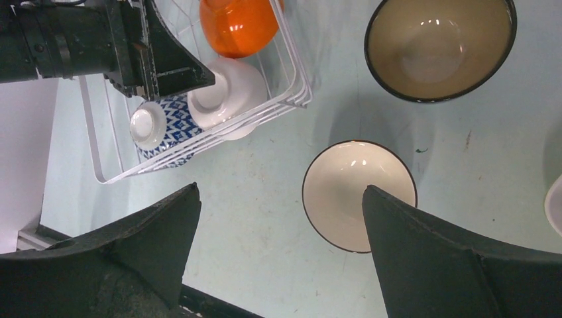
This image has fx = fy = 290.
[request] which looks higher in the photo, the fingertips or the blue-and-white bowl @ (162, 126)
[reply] The blue-and-white bowl @ (162, 126)
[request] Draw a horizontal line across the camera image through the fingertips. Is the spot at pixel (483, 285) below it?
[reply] Yes
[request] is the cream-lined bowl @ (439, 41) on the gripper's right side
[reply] Yes
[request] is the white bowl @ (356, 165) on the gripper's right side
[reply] Yes
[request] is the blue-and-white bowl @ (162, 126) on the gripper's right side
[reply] No
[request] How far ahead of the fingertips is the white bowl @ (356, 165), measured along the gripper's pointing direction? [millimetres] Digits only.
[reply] 119
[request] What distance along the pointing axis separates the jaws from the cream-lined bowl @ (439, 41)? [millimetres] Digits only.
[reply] 204
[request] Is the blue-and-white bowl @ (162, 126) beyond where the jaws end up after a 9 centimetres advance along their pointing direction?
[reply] Yes
